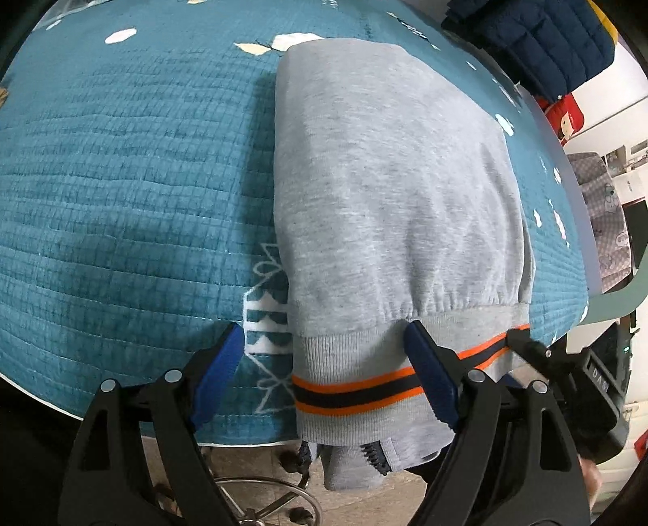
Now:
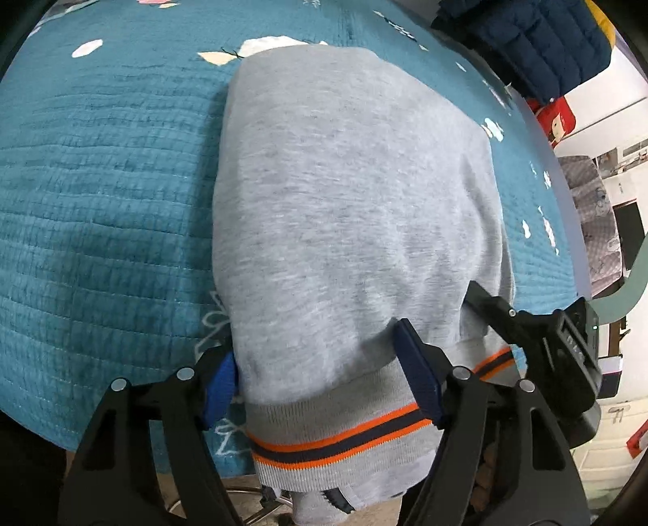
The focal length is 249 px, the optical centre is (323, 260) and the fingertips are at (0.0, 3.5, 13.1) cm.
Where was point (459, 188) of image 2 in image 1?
[481, 169]
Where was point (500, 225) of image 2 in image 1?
[518, 204]
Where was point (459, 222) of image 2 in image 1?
[483, 197]
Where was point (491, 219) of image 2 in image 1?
[510, 198]
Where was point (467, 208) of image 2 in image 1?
[488, 187]
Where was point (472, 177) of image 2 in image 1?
[491, 161]
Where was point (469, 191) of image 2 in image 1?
[489, 173]
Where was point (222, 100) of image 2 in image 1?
[264, 84]
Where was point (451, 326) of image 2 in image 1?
[485, 282]
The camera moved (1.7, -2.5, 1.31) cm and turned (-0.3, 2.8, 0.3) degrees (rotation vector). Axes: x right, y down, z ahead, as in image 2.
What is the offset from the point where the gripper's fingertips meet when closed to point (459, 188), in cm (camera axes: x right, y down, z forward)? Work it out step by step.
In image 1: (481, 169)
Lens distortion: too large to triangulate
Depth ~ 15.4 cm
Right of the camera ~ 9.8 cm
Down from the camera ~ -5.2 cm
Offset = (right, down, depth) - fingertips = (9.8, -5.2, 15.4) - (0.0, 3.5, 13.1) = (9.8, -8.7, 2.3) cm
Would closing now pinch that exact spot? no
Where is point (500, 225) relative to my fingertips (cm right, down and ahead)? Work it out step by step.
In image 1: (518, 204)
Lens distortion: too large to triangulate
Depth ~ 16.8 cm
Right of the camera ~ 14.8 cm
Down from the camera ~ -2.9 cm
Offset = (right, down, depth) - fingertips = (14.8, -2.9, 16.8) - (0.0, 3.5, 13.1) = (14.8, -6.4, 3.7) cm
Would closing now pinch that exact spot? no
